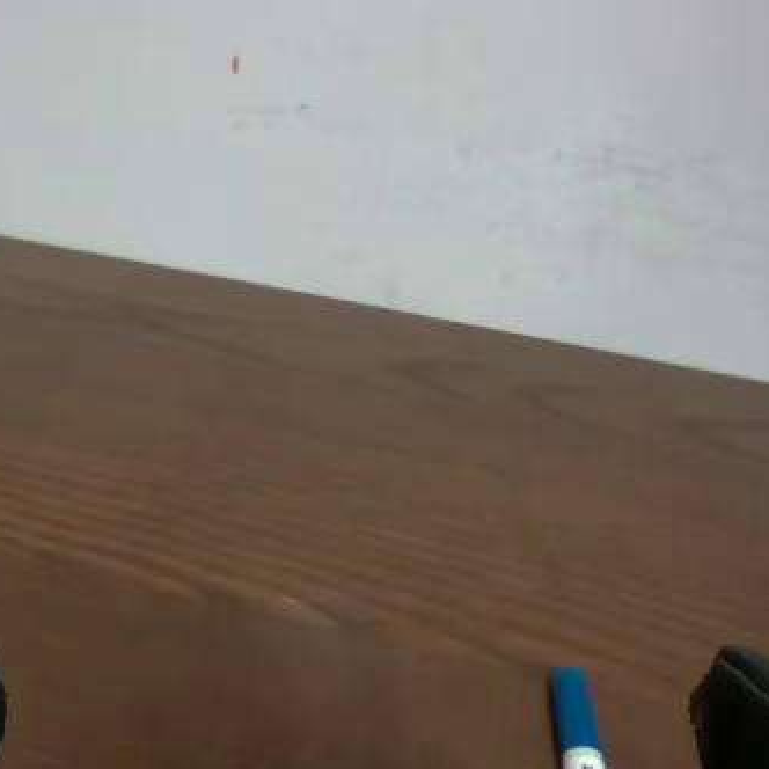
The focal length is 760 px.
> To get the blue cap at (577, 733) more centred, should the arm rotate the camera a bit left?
no
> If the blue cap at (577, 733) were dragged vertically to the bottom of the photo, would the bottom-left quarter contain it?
no
